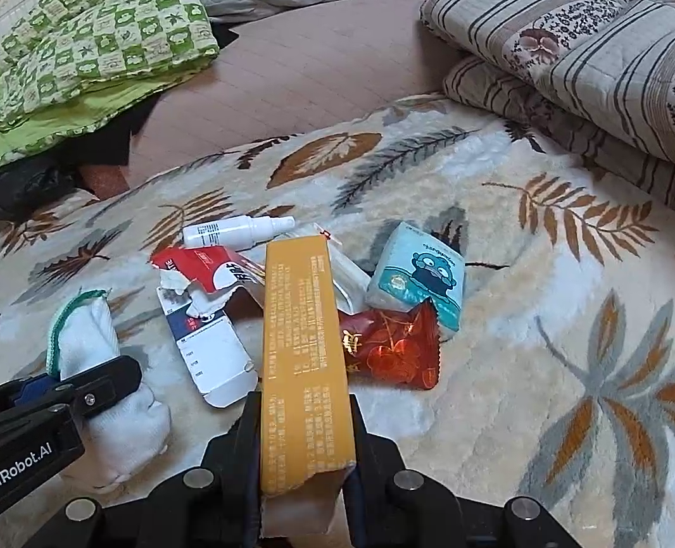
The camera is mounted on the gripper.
Judge whether the blue tissue pack at (422, 272) lies more than 500 mm away from the camera. Write 1 for yes and 0 for no. -> 0
the depth at point (61, 494)? In mm, please. -> ~158 mm.
Calculate the distance from the red wrapper at (393, 346) to point (220, 143). In mm, please. -> ~505 mm.
Checking: how far is the red wrapper at (393, 346) from my camera right now? In mm, please. -> ~190 mm.
closer to camera: the green checked quilt at (94, 30) or the long orange carton at (305, 335)? -> The long orange carton.
How much distance separates the camera from point (220, 143)? In mm, please. -> ~577 mm.
Looking at this photo, what's the depth of point (12, 181)? In mm, please. -> ~449 mm.
